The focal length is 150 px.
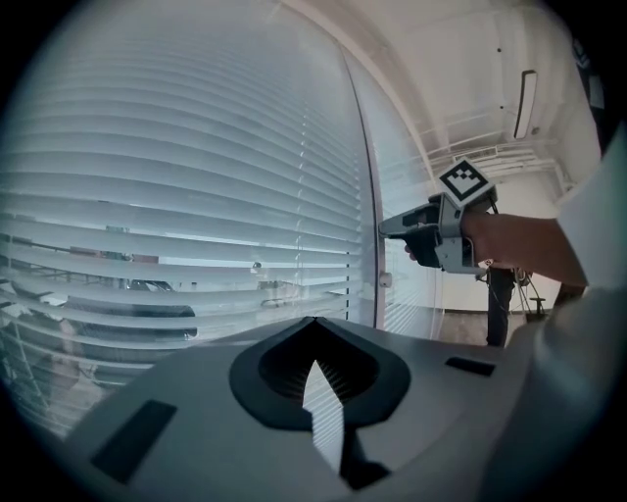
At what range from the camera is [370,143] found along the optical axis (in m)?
0.332

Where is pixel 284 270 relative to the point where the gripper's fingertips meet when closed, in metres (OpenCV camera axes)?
(-0.043, -0.028, 0.059)

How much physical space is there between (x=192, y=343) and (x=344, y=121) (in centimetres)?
46.5

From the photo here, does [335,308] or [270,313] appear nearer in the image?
[270,313]

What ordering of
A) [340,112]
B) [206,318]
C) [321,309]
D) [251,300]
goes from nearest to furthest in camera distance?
1. [206,318]
2. [251,300]
3. [321,309]
4. [340,112]

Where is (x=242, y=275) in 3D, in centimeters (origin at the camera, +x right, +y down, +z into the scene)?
(-7.1, 2.6, 13.7)

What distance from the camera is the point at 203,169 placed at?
11.4 cm

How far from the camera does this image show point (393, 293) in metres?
0.344

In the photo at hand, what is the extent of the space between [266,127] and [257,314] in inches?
9.10

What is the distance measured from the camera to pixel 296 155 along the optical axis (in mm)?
190

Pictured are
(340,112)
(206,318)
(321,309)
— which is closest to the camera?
(206,318)

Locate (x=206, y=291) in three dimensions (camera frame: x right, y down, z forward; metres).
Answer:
(-0.097, 0.039, 0.113)

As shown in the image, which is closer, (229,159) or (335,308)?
(229,159)

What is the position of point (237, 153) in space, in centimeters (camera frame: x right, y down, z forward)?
(-8.6, -10.6, 13.7)

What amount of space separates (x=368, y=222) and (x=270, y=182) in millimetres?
209

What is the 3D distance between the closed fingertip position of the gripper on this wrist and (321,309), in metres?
0.096

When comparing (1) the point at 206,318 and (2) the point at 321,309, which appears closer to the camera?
(1) the point at 206,318

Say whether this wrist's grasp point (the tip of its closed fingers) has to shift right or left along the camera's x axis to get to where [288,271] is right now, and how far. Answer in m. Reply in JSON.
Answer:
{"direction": "left", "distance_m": 0.039}

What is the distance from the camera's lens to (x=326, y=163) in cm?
23.1

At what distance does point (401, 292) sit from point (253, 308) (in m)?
0.397

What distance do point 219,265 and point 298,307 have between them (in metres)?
0.103

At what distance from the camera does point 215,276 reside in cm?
11.9

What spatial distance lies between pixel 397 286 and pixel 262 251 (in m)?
0.363

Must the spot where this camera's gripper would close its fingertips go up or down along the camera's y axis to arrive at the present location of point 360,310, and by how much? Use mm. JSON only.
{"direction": "down", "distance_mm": 61}

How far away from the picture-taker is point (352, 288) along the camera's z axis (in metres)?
0.245

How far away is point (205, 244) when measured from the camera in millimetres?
116

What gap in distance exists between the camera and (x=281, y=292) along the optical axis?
6.43 inches
